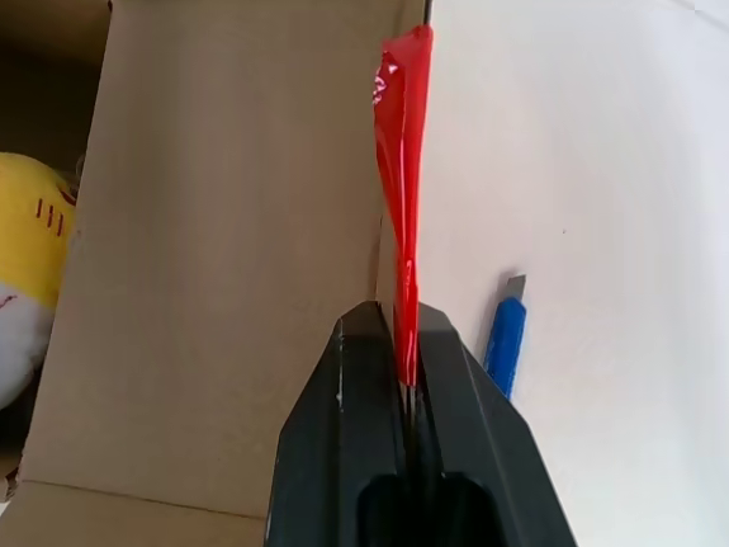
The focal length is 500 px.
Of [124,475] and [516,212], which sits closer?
[124,475]

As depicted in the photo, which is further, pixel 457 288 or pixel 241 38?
pixel 457 288

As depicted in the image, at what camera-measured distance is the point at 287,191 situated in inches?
5.26

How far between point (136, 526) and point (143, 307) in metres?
0.055

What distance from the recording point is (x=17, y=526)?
0.389 ft

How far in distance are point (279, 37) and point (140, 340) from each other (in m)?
0.094

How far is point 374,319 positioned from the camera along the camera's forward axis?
0.080m

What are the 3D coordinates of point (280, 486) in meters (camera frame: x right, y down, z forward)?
(-0.010, 0.024, 0.057)

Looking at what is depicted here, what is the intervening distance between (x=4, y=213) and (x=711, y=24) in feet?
1.153

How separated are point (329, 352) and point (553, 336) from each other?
177 mm

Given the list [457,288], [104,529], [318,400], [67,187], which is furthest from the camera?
[457,288]

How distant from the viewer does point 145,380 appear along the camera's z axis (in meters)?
0.133

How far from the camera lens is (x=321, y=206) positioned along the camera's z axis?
0.428ft

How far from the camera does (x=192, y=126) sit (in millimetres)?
141

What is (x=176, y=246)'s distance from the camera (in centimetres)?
13.7

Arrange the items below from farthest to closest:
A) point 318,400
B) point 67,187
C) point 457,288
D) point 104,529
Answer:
point 457,288
point 67,187
point 104,529
point 318,400

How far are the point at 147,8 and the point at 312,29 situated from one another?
53mm

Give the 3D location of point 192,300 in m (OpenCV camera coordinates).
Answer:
(-0.047, 0.007, 0.135)

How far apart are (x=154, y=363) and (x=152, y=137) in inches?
2.52

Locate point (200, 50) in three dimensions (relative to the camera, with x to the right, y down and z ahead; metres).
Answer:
(-0.048, -0.066, 0.145)

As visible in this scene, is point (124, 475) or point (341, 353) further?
point (124, 475)

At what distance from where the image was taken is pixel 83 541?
115mm

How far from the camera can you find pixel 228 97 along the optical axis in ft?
0.463
